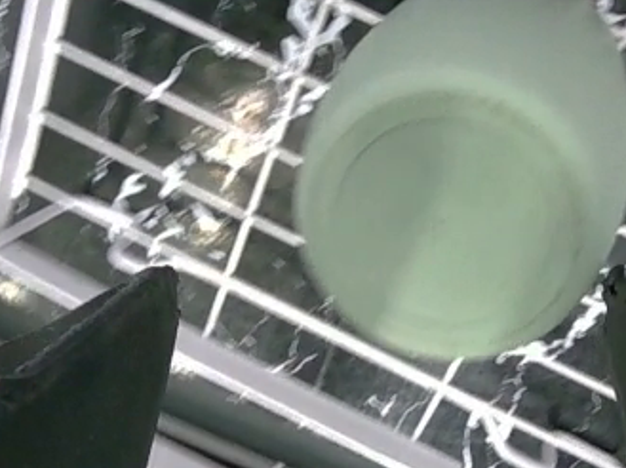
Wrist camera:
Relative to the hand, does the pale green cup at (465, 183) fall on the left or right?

Right

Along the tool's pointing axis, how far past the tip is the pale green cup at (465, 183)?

Roughly 0.9 centimeters

